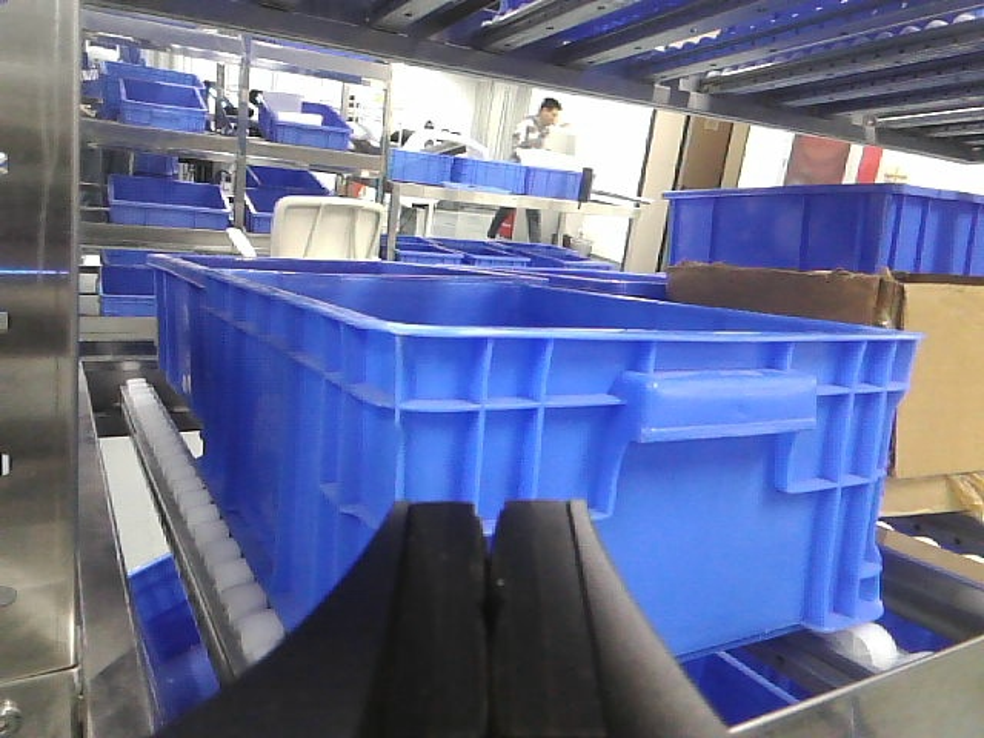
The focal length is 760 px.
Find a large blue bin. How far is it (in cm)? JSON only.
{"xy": [508, 415], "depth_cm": 29.4}
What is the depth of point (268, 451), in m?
0.415
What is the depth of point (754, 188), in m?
1.287
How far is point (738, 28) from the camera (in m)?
1.000
